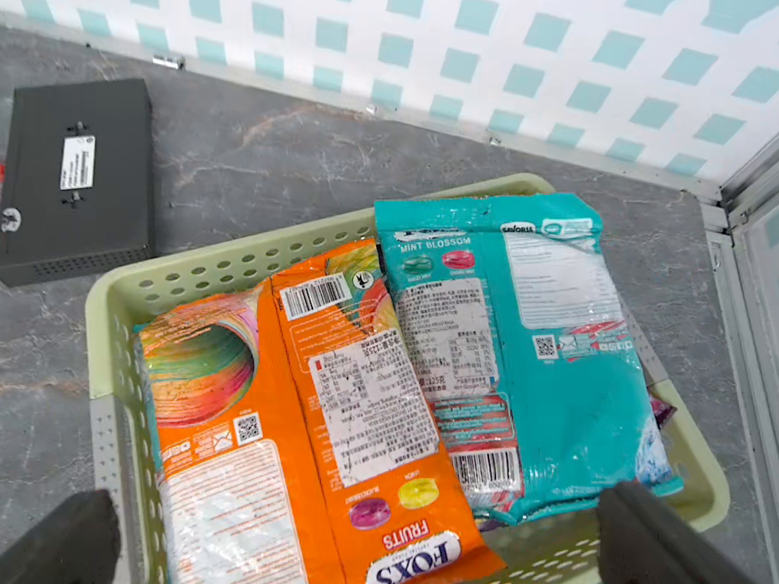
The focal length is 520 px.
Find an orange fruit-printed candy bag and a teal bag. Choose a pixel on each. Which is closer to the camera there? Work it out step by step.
Orange fruit-printed candy bag: pixel (409, 543), depth ≈ 22.7 cm
Teal bag: pixel (507, 303), depth ≈ 28.7 cm
Compare the depths: 22.7 < 28.7
Answer: orange fruit-printed candy bag
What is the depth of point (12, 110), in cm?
41.0
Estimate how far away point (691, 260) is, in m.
0.44
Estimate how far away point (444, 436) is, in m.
0.26
